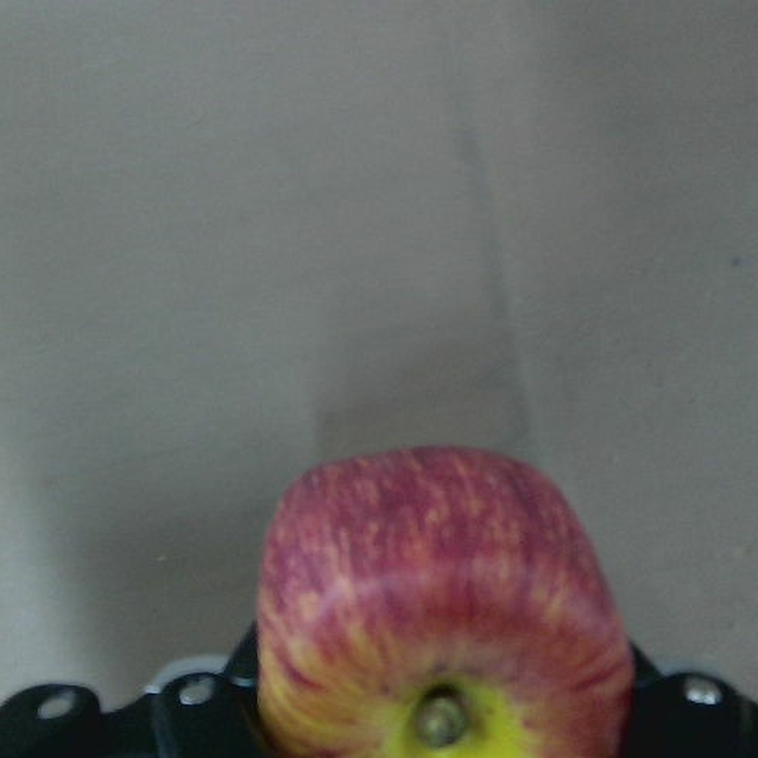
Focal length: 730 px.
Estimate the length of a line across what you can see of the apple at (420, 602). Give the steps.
True size ≈ 5.4 cm
Edge pixels: (258, 602), (613, 602)
Apparent size = 613 - 258 = 355 px
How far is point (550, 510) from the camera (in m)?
0.115
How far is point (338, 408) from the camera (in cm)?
18.6
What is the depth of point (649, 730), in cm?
10.7
